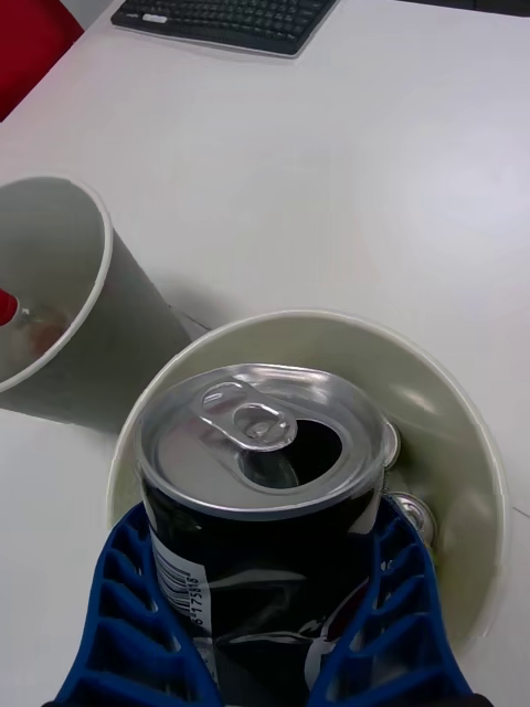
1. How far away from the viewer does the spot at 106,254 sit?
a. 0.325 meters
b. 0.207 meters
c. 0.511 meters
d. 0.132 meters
a.
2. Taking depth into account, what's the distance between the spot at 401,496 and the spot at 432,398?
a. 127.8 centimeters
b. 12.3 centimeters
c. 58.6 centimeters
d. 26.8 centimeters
b.
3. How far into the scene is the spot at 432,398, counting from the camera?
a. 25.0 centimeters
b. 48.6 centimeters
a.
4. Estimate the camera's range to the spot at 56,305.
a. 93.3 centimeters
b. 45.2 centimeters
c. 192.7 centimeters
b.
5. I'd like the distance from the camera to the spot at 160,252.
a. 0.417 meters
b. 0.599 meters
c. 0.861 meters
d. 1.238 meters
b.
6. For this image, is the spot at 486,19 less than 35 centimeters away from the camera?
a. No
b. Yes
a.
